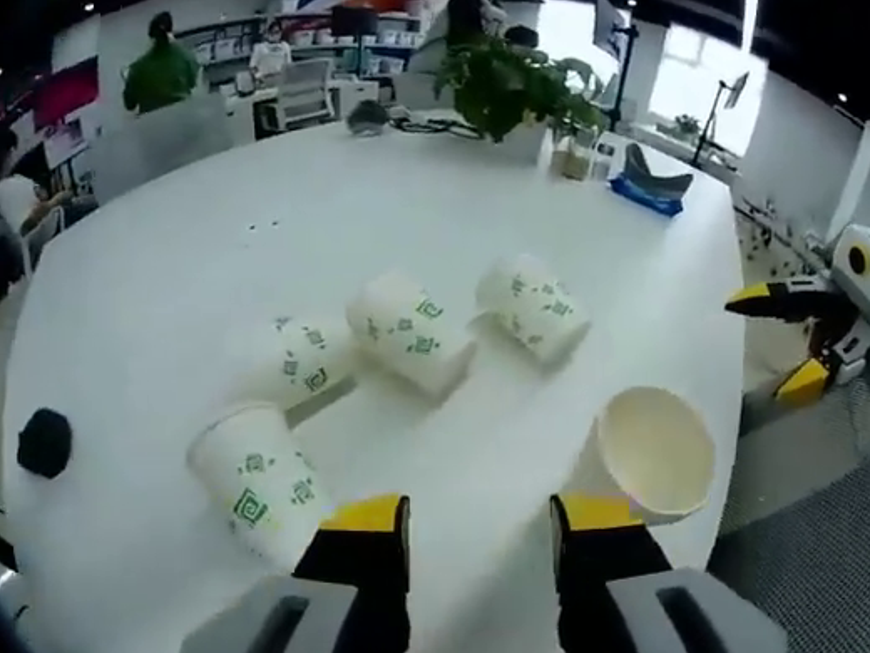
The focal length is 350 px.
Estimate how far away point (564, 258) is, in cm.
43.9
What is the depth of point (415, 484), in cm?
20.7
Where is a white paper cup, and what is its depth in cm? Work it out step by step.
Pixel: (519, 290)
Edges: (509, 330), (558, 281)
Apparent size = sqrt((558 - 509)^2 + (330 - 281)^2) = 69 px
Actual size ≈ 5.6 cm
Distance from the camera = focal length * actual size / apparent size = 350 * 5.6 / 69 = 28.4 cm
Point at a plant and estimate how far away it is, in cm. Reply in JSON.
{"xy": [504, 84], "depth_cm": 55.9}
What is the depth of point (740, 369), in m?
0.334
